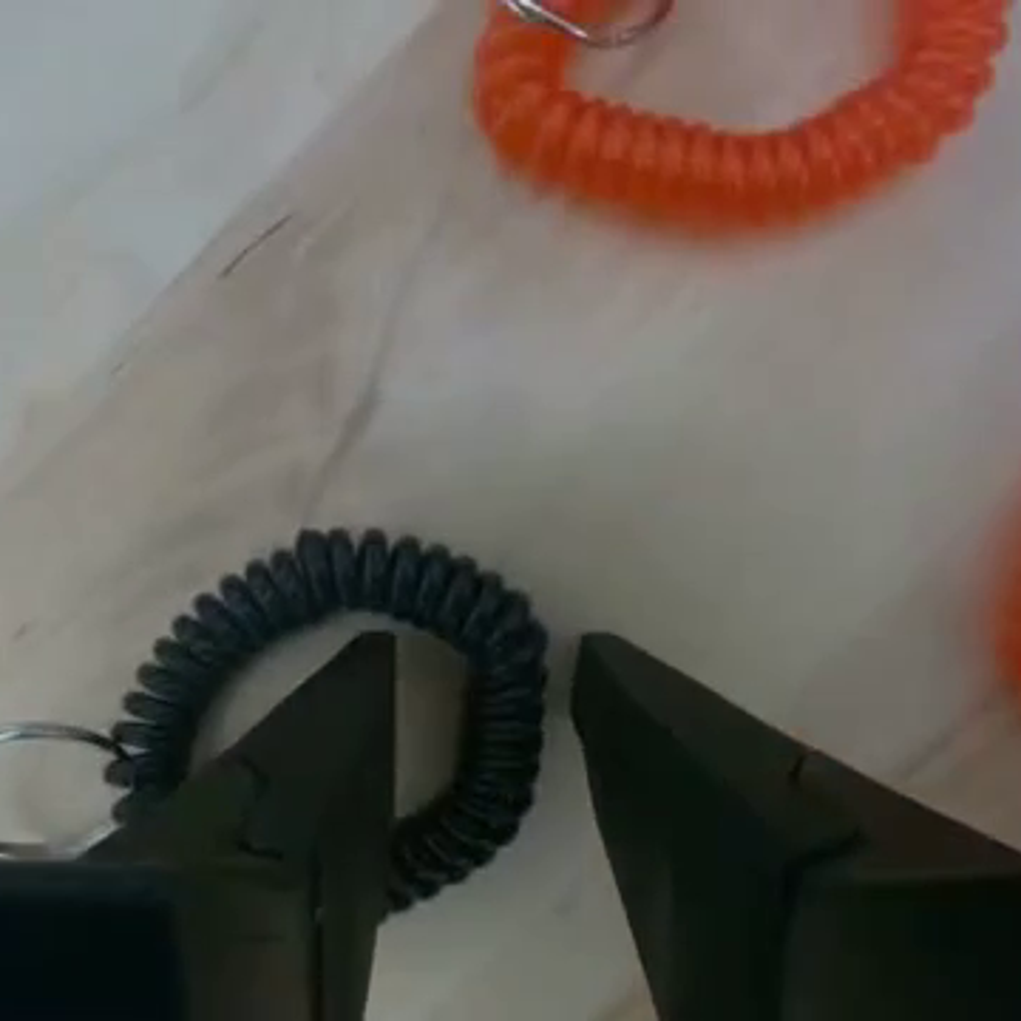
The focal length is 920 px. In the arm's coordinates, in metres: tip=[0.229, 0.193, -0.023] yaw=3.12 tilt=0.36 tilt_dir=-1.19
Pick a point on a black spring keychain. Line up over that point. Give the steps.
Black spring keychain: at (506, 696)
Spot straight below the gripper: (496, 679)
Offset right in the image ≈ 0.002 m
Offset up in the image ≈ 0.001 m
Image right, in the arm's axes = (cos(yaw), sin(yaw)) = (cos(3.12), sin(3.12)) = (-1.000, 0.022)
Image up, in the arm's axes = (-sin(yaw), cos(yaw)) = (-0.022, -1.000)
Move = offset right * image right + offset up * image up = 0.002 * (-1.000, 0.022) + 0.001 * (-0.022, -1.000) = (-0.002, -0.001) m
Goal = tip + move = (0.229, 0.193) + (-0.002, -0.001) = (0.227, 0.192) m
Length of the move = sqrt((-0.002)^2 + (-0.001)^2) = 0.002 m
Lined up before moving (within 0.02 m)? 0.002 < 0.02, so yes
